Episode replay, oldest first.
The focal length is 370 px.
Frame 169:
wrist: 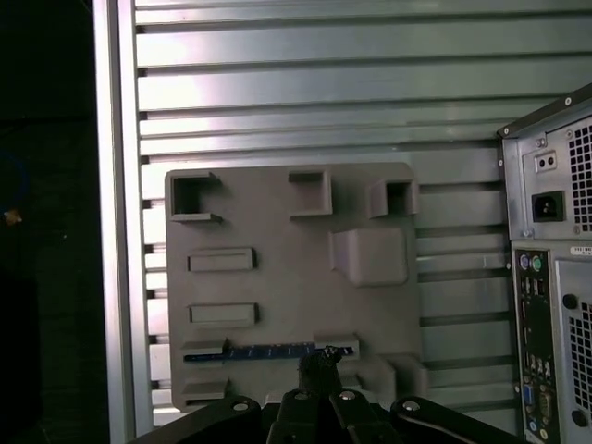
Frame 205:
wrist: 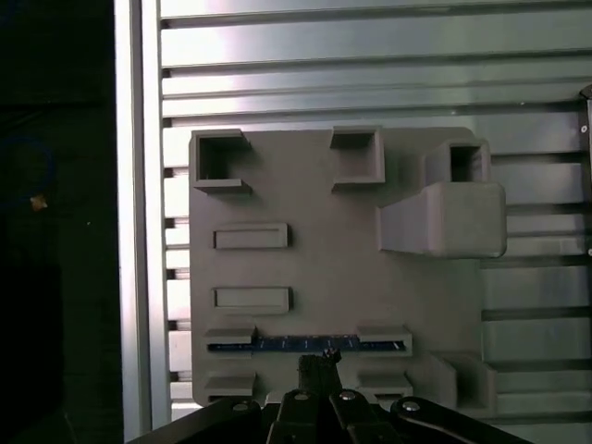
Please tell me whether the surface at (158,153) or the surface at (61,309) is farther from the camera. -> The surface at (61,309) is further.
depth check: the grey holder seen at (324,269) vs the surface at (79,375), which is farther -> The surface at (79,375) lies farther out.
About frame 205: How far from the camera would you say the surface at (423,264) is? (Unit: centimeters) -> I'd estimate 27.3 cm.
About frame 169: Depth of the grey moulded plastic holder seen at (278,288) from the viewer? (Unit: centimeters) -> Approximately 31.8 cm.
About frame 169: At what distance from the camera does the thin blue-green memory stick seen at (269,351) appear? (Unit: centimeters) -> The depth is 30.0 cm.
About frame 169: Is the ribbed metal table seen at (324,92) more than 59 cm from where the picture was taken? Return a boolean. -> false
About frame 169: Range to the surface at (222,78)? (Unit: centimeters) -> 32.9 cm, roughly.
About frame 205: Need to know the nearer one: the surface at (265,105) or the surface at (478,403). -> The surface at (478,403) is closer to the camera.
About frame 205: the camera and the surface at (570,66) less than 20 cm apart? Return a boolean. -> false
